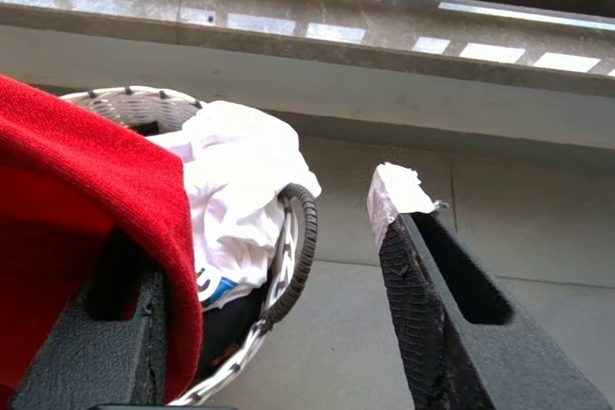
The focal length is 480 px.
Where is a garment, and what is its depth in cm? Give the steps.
Location: (233, 143)
Edge pixels: (214, 101), (268, 269)
Apparent size = sqrt((268 - 214)^2 + (269 - 101)^2) = 176 px
Physical size: about 18.4 cm
Distance from the camera = focal length * physical size / apparent size = 480 * 18.4 / 176 = 50.2 cm
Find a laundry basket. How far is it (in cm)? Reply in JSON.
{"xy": [151, 110], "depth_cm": 55.7}
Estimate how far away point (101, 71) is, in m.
0.78
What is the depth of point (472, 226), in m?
0.86
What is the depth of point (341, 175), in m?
0.89
